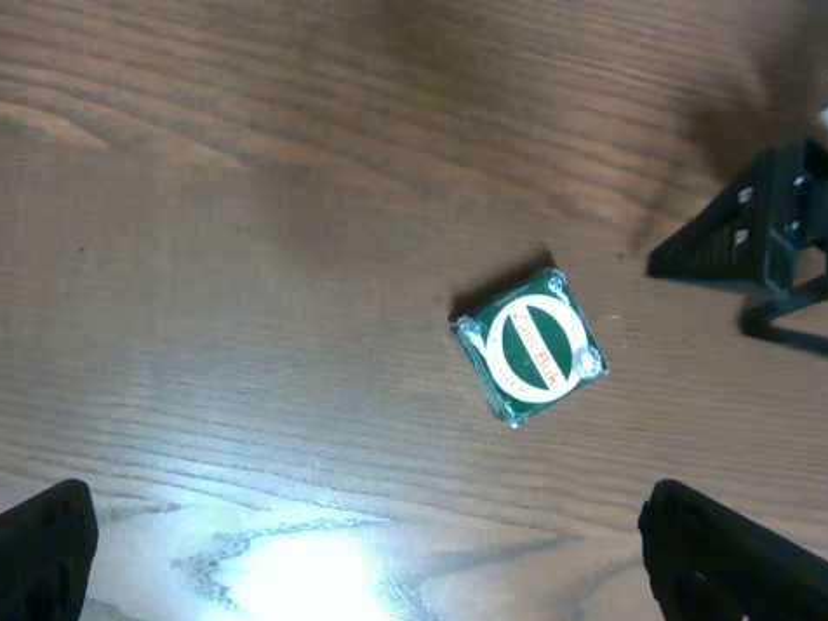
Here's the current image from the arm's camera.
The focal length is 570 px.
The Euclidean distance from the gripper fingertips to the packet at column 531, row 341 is 213 mm.
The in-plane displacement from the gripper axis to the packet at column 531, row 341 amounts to 84 mm right and 67 mm down.
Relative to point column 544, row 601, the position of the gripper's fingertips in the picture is higher.
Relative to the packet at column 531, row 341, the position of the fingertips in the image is lower.
